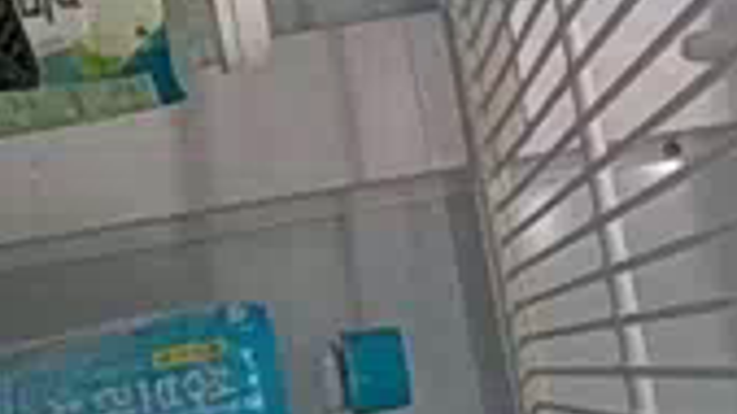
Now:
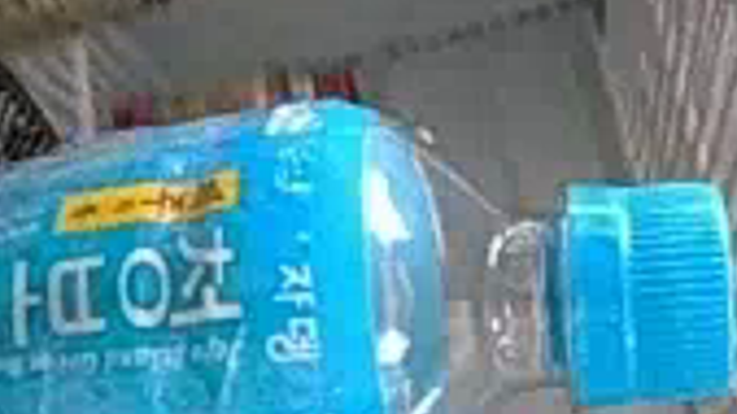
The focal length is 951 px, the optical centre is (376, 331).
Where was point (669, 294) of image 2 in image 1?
moved
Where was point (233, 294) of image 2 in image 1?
moved
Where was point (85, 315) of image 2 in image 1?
moved
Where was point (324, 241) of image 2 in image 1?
moved
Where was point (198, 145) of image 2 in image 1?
moved
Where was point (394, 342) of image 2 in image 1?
moved
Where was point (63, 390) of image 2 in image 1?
moved
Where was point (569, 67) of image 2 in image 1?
out of view
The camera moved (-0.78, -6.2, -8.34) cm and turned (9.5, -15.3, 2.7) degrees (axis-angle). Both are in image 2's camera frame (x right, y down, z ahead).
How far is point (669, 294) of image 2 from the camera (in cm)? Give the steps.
Match in image 1: it moved, so can't triangulate
Depth by eye ~ 12.2 cm
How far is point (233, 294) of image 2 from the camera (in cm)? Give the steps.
Match in image 1: it moved, so can't triangulate
Depth by eye ~ 11.7 cm
